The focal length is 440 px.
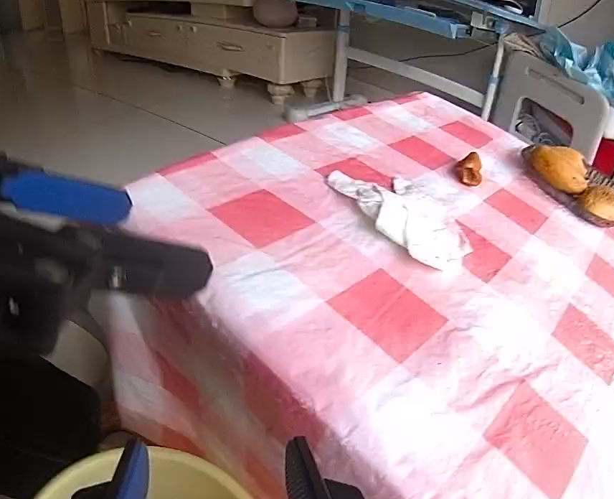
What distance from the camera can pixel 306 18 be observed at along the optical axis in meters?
1.586

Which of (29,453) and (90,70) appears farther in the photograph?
(90,70)

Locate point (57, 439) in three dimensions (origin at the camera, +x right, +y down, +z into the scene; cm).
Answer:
(-22.4, 16.7, 32.4)

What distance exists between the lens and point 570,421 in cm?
20.2

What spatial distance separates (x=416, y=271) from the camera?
282mm

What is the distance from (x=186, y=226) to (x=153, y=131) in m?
1.302

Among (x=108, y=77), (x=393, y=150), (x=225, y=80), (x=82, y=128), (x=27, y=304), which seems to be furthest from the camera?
(x=108, y=77)

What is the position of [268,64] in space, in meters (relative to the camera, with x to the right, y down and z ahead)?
(-0.114, -0.710, 1.576)

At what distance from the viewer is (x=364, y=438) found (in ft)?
0.593

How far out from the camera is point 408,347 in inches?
9.01

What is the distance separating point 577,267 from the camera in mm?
327

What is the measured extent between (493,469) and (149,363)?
0.950ft

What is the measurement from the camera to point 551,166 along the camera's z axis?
42.0 centimetres

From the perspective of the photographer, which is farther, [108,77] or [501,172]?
[108,77]

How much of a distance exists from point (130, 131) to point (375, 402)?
1485mm

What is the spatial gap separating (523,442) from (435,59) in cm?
157.6

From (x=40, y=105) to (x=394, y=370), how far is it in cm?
208.6

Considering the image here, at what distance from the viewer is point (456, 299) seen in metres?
0.266

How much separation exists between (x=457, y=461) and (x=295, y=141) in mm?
313

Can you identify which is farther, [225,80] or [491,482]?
[225,80]

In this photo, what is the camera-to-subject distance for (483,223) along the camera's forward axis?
1.140 ft

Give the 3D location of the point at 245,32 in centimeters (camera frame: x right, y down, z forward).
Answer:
(-19.3, -85.7, 156.9)

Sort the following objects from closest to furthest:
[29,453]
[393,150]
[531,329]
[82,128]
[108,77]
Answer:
[531,329], [29,453], [393,150], [82,128], [108,77]
